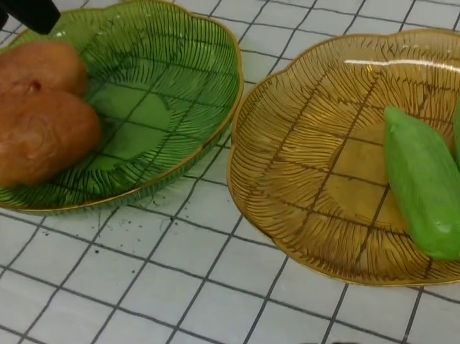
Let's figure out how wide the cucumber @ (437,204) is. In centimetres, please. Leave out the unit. 4.6
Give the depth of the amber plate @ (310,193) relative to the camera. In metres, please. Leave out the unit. 0.437
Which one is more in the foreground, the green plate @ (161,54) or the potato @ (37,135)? potato
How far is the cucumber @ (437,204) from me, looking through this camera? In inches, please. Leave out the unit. 14.4
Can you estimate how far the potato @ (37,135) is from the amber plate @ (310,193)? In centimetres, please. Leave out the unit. 20.5
